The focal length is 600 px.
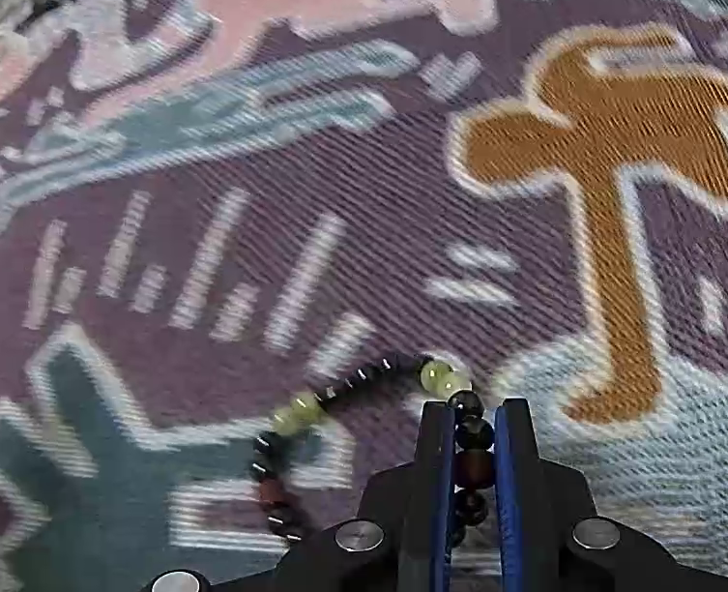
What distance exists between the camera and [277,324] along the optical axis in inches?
7.28

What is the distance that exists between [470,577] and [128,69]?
0.331m

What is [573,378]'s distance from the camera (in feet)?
0.490

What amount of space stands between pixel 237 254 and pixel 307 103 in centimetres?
8.4

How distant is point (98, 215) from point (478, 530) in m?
0.203

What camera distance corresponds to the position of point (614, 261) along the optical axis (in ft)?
0.547

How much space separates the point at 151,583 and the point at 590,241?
15.3cm

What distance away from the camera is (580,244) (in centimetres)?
17.4

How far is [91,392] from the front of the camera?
18.8cm

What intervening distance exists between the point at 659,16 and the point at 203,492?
275 millimetres

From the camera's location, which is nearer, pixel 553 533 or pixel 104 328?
pixel 553 533

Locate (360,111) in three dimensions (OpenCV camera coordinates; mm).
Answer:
(-3, -76, 239)

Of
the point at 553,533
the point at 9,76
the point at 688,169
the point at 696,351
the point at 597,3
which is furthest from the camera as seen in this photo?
the point at 9,76

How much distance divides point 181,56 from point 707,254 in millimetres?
292

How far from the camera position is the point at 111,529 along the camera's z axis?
15.6 cm

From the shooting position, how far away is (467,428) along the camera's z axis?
0.121 meters

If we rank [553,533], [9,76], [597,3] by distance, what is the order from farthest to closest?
1. [9,76]
2. [597,3]
3. [553,533]

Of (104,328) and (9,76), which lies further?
(9,76)

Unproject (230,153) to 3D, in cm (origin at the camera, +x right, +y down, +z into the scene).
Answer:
(-5.8, -5.9, 24.4)

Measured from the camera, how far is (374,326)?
0.576ft

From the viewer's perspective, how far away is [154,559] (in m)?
0.148

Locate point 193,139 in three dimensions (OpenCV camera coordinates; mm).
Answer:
(-79, -69, 257)

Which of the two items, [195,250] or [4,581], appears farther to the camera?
[195,250]
